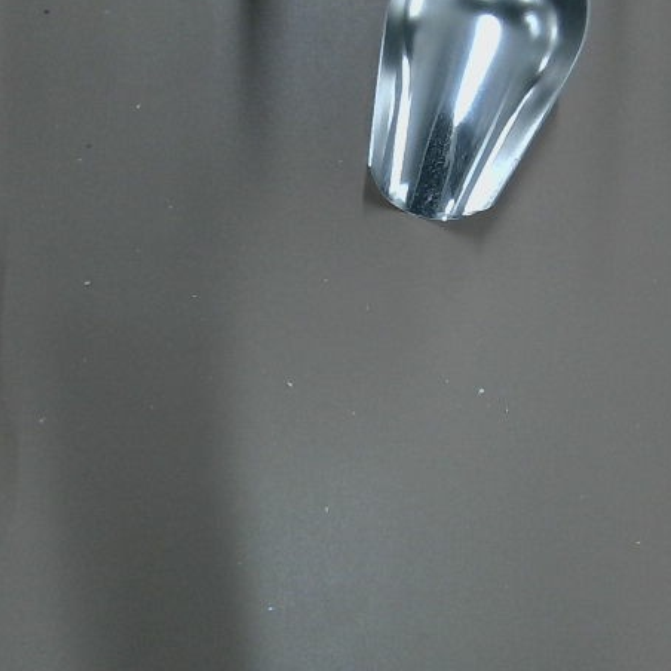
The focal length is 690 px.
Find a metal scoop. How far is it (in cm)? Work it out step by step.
Position in the image: (478, 77)
Edge pixels: (377, 71), (558, 96)
Apparent size = √((558 - 377)² + (96 - 71)²) = 183 px
True size ≈ 9.2 cm
Distance from the camera = focal length × true size / apparent size = 690 × 9.2 / 183 = 34.7 cm
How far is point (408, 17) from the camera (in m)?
0.337
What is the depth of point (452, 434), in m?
0.369
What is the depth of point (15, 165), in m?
0.356
